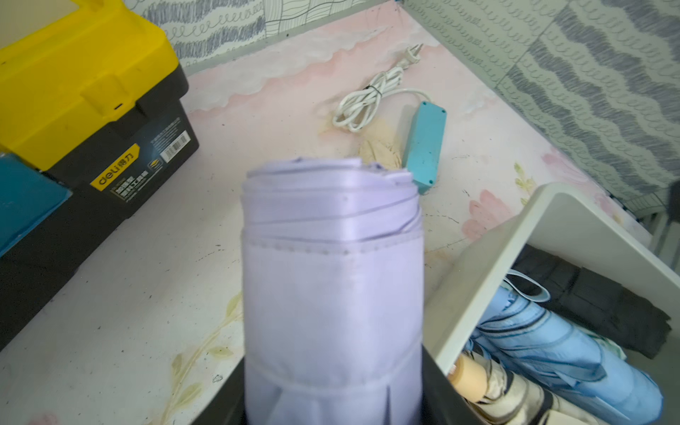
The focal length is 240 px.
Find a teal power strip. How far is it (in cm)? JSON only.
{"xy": [426, 136], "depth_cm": 39.3}
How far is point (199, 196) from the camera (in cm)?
32.5
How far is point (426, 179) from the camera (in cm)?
36.1
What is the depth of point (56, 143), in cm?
17.8
